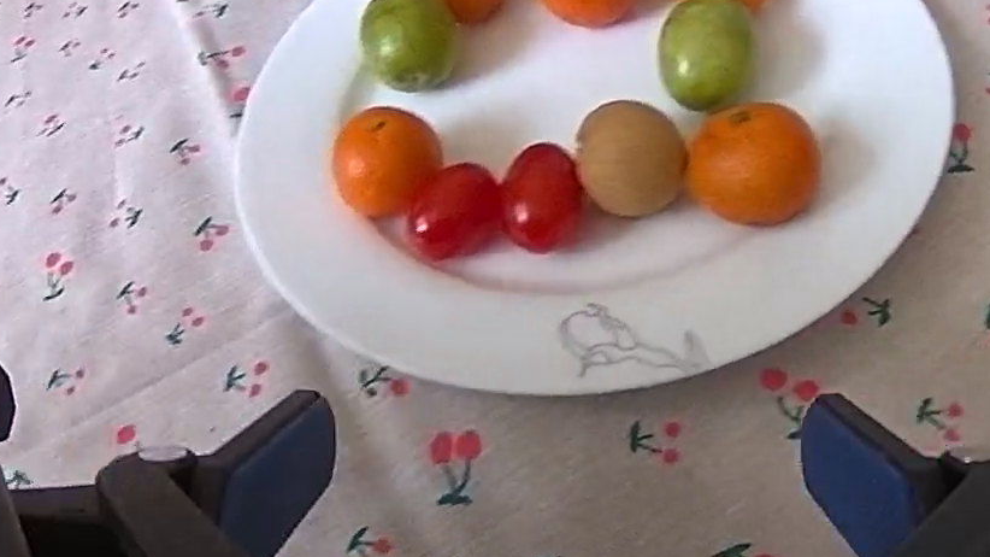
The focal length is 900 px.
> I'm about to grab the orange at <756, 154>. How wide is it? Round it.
From the image, the width of the orange at <756, 154> is estimated at 3cm.
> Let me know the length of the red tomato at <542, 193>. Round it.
The estimate for the length of the red tomato at <542, 193> is 3cm.
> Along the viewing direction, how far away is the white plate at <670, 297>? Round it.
Along the camera's viewing axis, the white plate at <670, 297> is 20cm out.
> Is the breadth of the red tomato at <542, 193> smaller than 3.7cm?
yep
